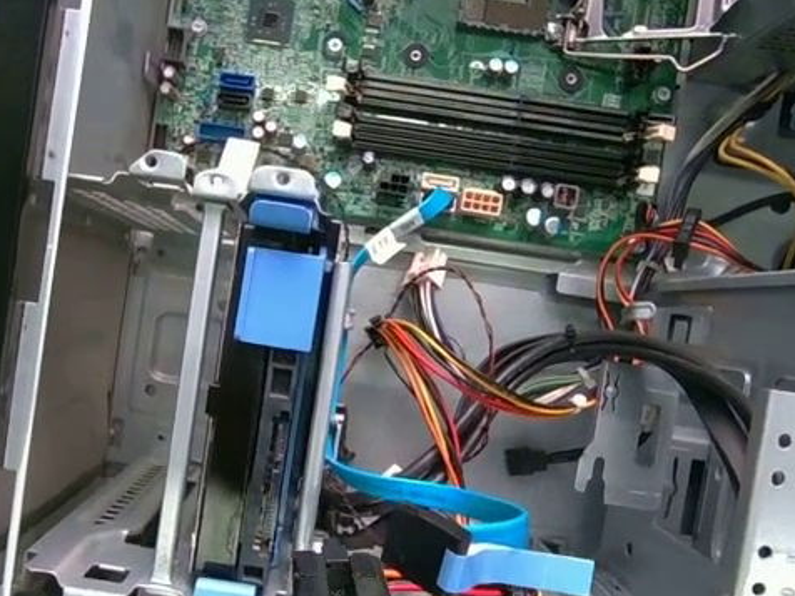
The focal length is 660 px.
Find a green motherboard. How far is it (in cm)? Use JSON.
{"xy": [384, 49], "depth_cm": 31.5}
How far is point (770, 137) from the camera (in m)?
0.321
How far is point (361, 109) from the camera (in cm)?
31.1
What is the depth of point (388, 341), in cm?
29.0
